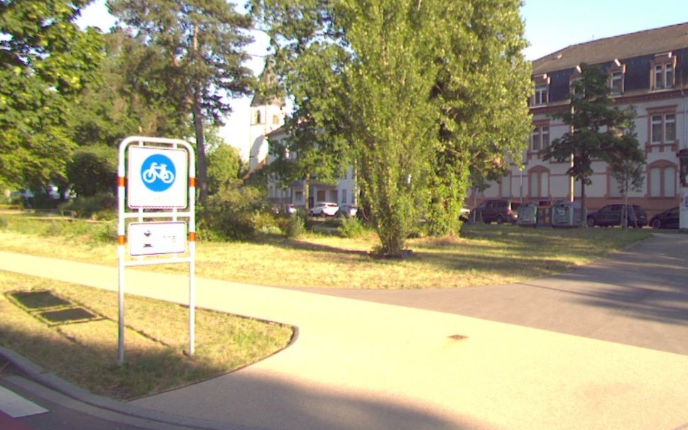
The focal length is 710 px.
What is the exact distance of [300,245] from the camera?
20070 millimetres

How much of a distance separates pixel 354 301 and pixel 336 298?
448 millimetres

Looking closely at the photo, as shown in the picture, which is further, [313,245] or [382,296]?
[313,245]

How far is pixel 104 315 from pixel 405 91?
26.3 ft

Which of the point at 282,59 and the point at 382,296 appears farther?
the point at 282,59

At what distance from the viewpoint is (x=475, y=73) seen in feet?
67.8

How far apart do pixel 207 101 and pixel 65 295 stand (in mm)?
56685

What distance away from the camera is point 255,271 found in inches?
578

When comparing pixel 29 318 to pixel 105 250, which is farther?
pixel 105 250

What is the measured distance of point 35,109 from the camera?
521 inches

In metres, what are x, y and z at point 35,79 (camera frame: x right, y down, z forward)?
(-5.14, -2.24, 12.89)

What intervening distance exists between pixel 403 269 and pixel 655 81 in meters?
41.9

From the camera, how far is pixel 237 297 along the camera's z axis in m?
10.9

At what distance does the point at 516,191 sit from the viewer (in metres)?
59.1

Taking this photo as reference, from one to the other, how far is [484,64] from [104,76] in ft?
37.2

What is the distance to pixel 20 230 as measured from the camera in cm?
3105

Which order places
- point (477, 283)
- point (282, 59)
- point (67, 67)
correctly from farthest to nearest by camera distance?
1. point (282, 59)
2. point (67, 67)
3. point (477, 283)

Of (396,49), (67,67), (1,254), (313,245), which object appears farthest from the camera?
(1,254)

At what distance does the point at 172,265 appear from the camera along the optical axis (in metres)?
16.9

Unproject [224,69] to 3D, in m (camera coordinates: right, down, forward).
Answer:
(-10.02, -12.22, 63.11)

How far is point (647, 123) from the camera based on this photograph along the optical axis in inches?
1904

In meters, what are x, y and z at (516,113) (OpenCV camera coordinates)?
(5.50, -3.14, 21.94)

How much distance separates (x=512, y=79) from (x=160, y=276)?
1283 cm
